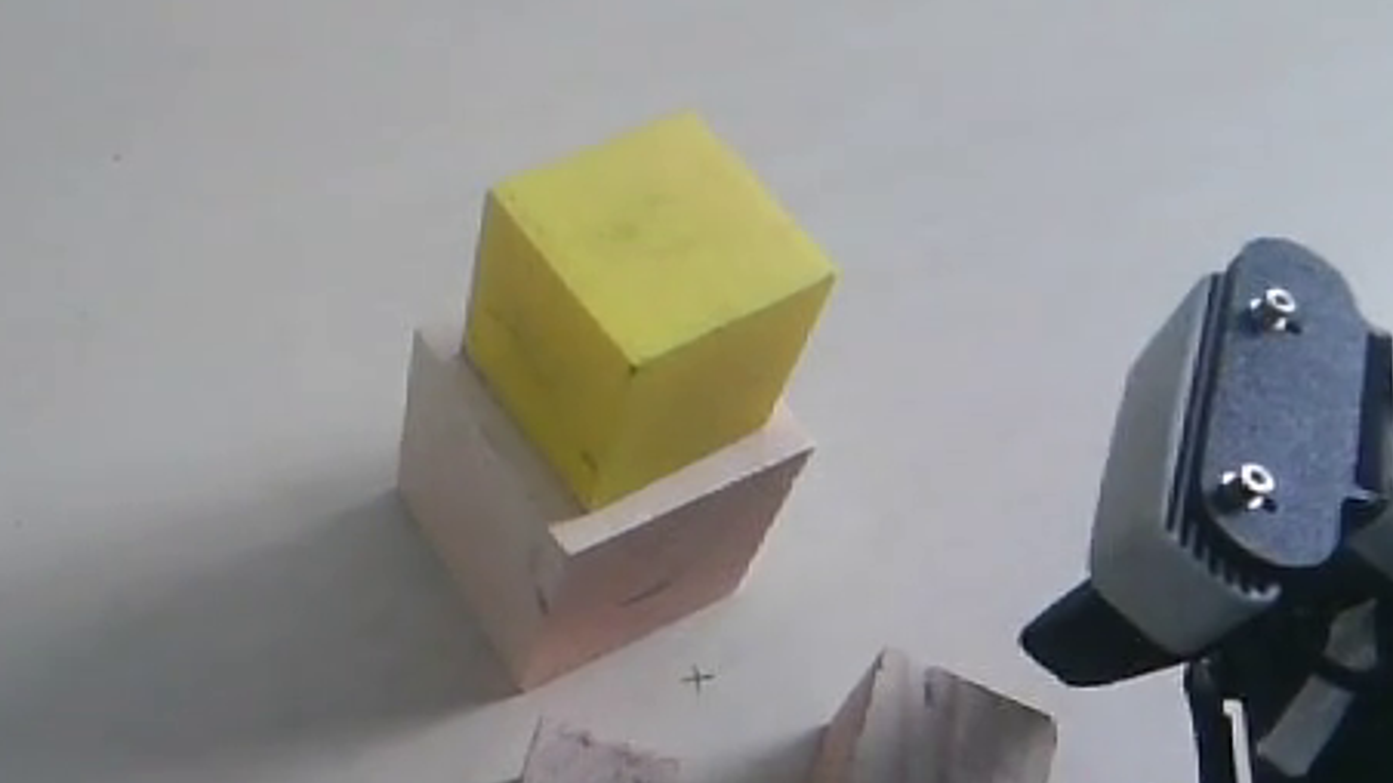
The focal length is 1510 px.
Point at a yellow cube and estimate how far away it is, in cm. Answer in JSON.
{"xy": [645, 285], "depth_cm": 34.1}
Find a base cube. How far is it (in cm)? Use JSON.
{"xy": [565, 584], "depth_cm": 38.9}
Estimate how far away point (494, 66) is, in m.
0.574
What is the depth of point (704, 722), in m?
0.445
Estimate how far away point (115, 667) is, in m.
0.431
